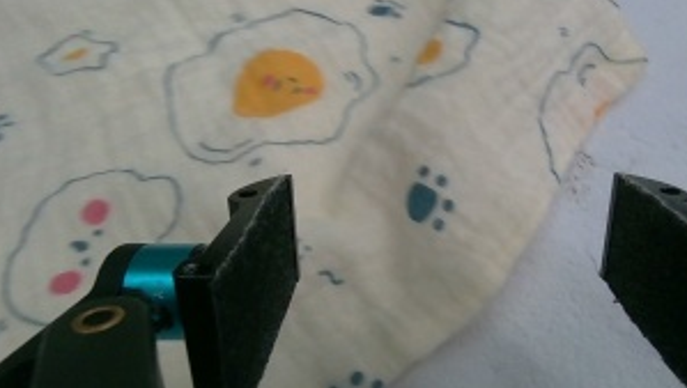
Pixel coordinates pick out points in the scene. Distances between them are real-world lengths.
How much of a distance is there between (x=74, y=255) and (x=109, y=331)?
0.358 ft

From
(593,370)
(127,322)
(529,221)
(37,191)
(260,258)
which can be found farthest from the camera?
(37,191)

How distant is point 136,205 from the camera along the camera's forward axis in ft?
0.551

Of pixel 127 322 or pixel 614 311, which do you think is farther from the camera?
pixel 614 311

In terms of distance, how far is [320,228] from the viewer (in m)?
0.156

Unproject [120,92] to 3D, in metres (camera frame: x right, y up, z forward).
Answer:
(-0.084, 0.039, 0.200)

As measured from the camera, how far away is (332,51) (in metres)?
0.202

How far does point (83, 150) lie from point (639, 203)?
0.176 meters

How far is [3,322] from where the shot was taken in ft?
0.489

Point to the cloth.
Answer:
(256,122)

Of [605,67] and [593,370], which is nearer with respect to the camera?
[593,370]

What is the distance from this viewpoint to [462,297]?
138mm

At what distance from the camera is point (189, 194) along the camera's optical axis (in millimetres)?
168

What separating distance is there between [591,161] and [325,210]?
0.297ft

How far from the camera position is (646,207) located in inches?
3.23

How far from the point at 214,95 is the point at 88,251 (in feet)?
0.232

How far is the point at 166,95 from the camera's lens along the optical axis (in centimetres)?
19.8

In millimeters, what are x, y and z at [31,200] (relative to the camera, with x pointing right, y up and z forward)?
(-101, -2, 174)
